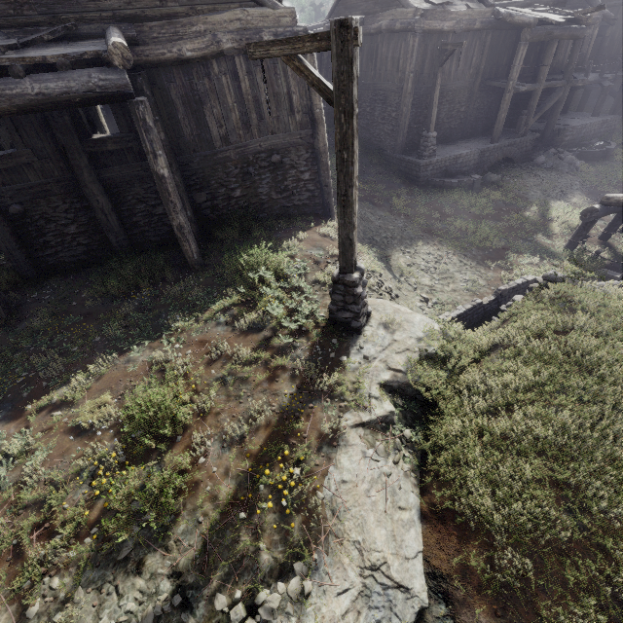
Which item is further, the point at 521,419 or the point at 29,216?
the point at 29,216

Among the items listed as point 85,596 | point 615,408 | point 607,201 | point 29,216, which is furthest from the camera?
point 607,201

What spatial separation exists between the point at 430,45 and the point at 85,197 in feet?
56.5

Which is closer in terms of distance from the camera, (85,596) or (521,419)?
(85,596)

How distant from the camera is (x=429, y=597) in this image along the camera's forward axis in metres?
3.55

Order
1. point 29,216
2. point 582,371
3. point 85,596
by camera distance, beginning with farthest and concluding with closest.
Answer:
point 29,216 → point 582,371 → point 85,596

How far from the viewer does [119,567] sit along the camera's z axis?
12.0ft

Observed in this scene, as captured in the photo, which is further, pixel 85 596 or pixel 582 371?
pixel 582 371

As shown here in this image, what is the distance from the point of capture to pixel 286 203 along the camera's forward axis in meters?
11.0

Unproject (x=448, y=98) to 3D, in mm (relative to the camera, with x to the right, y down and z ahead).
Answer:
(7677, -11939, 17484)

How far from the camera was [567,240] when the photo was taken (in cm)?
1380

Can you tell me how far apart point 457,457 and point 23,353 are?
8659 mm

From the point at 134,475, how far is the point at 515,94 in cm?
2659

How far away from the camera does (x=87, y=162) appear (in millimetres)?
8172

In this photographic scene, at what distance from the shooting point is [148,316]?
720 centimetres

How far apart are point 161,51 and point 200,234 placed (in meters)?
4.66

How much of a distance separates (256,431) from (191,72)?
9.16 m

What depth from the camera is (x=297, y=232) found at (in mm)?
10242

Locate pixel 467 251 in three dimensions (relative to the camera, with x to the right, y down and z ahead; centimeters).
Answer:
(654, -250, 1303)

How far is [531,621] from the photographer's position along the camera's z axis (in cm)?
311

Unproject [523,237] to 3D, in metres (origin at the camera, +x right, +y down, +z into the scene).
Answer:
(9.38, -3.30, 13.80)

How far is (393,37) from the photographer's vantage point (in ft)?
52.1

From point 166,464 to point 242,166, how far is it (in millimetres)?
8699
